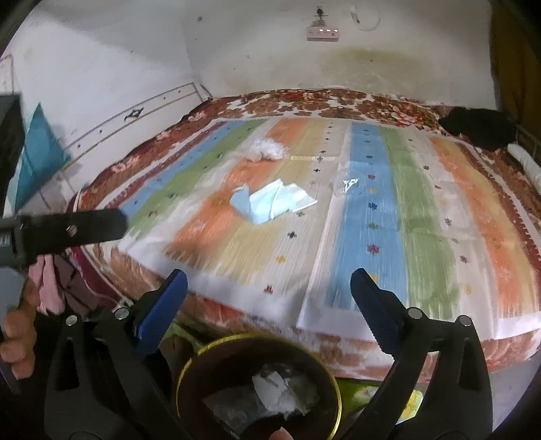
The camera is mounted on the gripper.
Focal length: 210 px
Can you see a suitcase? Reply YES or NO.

NO

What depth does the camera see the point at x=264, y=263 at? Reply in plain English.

The point at x=264, y=263 is at a depth of 0.322m.

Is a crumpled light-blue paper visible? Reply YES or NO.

YES

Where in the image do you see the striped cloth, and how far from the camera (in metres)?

x=419, y=217, 0.348m

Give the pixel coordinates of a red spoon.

I can't spot any red spoon.

